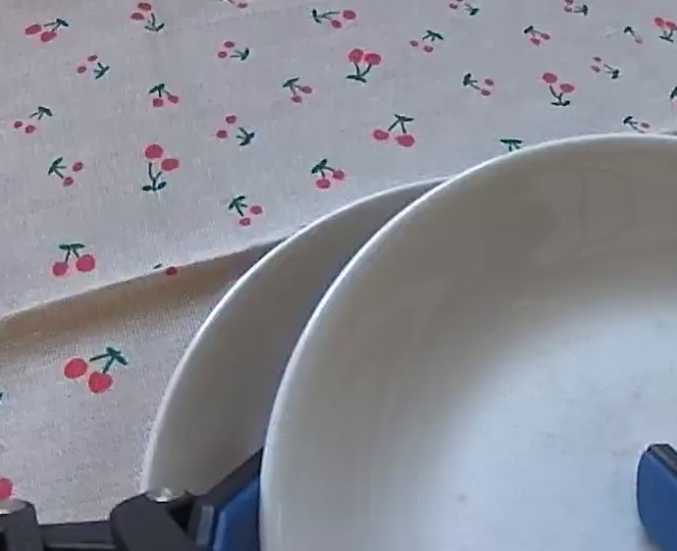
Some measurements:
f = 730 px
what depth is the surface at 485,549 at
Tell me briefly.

Relative to the camera, the surface at 485,549 sits at a depth of 5.7 inches.

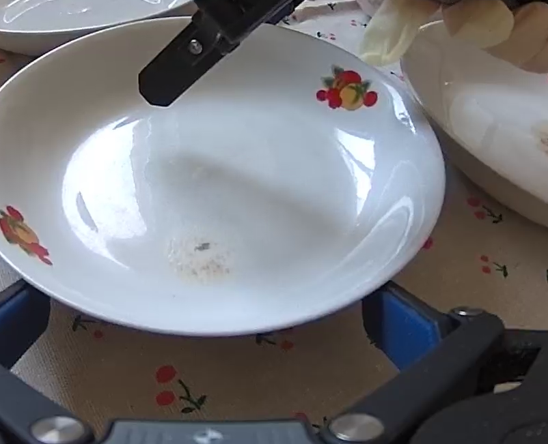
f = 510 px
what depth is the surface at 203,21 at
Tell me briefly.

Relative to the camera, the surface at 203,21 sits at a depth of 5.9 inches.

